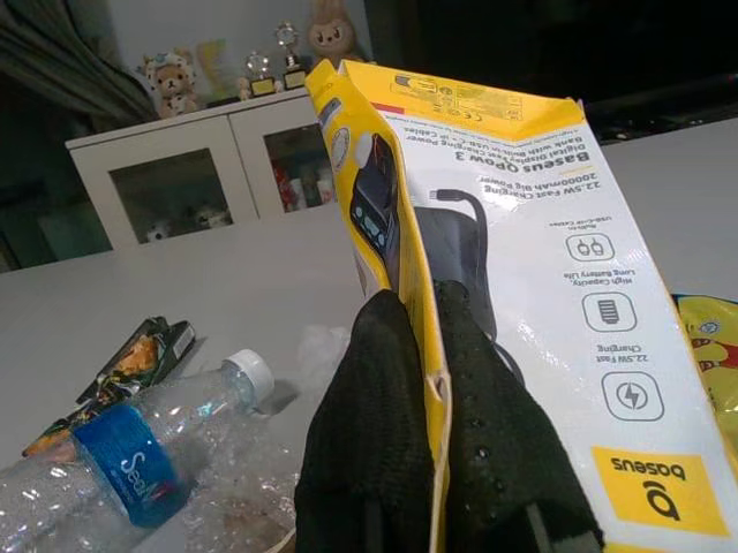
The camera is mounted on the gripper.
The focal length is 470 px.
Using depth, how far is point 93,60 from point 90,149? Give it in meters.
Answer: 0.366 m
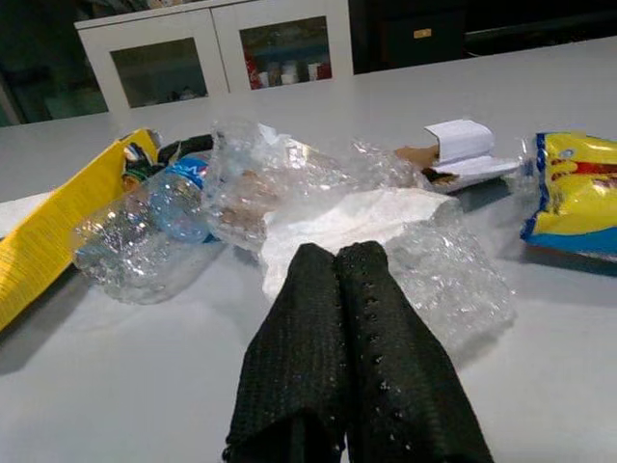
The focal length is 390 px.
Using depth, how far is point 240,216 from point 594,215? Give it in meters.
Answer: 0.167 m
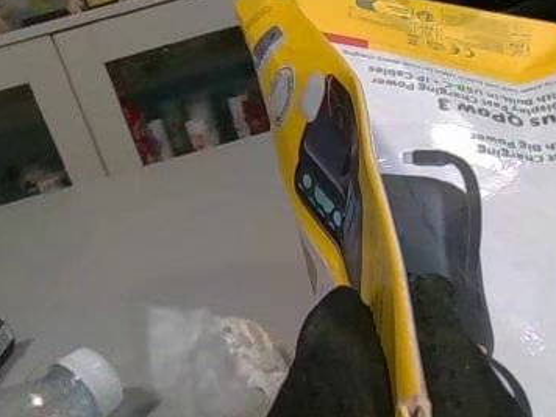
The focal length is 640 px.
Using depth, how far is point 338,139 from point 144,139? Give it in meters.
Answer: 1.084 m
